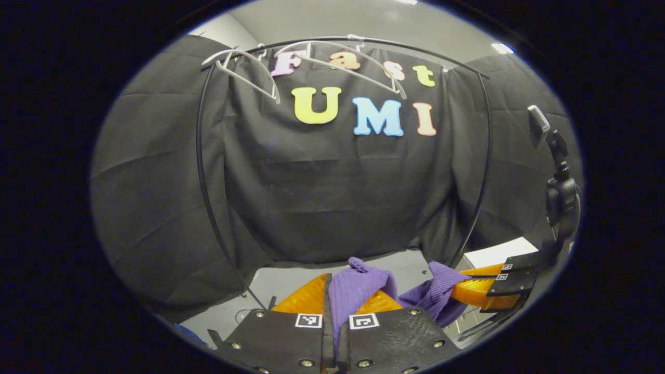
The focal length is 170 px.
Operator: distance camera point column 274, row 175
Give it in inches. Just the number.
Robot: 38.1
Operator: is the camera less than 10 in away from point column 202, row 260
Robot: no
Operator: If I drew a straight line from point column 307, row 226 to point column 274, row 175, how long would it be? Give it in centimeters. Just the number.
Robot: 43.2
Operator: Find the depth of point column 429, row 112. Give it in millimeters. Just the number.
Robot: 888
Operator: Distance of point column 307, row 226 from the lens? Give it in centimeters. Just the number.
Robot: 105.9
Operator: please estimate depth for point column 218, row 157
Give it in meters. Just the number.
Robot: 0.877
